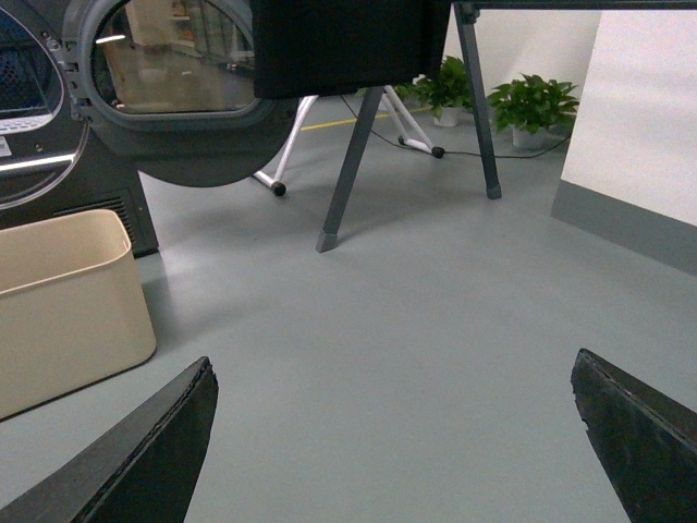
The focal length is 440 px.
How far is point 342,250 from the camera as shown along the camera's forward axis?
1.221 meters

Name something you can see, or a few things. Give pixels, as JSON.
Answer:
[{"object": "white wall", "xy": [643, 121]}]

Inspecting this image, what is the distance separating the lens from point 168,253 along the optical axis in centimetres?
119.7

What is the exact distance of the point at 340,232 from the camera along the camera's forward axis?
1.319 meters

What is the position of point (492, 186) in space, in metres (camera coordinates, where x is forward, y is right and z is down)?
(1.649, 0.548, -0.304)

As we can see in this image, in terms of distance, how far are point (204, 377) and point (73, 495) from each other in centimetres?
3.4

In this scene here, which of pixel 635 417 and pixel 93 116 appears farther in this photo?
pixel 93 116

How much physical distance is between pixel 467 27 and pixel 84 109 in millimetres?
1086

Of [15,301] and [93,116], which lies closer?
[15,301]

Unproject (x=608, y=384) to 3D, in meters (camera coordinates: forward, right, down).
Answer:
(0.086, 0.052, 0.024)

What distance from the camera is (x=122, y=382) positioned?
2.629ft

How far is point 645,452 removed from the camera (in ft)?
0.256

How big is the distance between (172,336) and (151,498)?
902mm

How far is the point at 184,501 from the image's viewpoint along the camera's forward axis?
8.6 centimetres

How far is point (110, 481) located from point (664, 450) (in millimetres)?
90

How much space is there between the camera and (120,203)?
1100 mm

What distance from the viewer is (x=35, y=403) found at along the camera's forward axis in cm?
75.7
